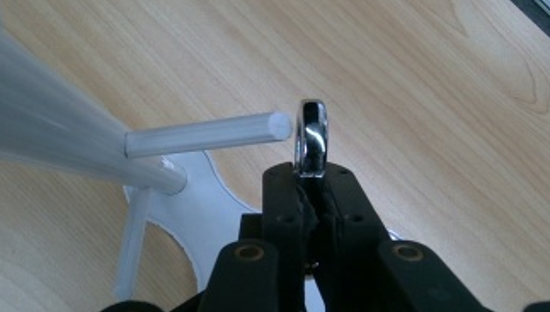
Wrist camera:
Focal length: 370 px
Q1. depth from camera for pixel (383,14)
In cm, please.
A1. I'd estimate 27.2 cm.

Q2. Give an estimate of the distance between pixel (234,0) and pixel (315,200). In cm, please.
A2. Estimated: 20.4 cm.

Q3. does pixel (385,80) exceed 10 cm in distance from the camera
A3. yes

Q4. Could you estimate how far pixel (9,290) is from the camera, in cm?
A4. Its depth is about 22.8 cm.

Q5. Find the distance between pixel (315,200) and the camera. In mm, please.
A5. Depth: 105 mm.

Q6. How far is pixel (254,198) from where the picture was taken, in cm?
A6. It's 24.8 cm away.

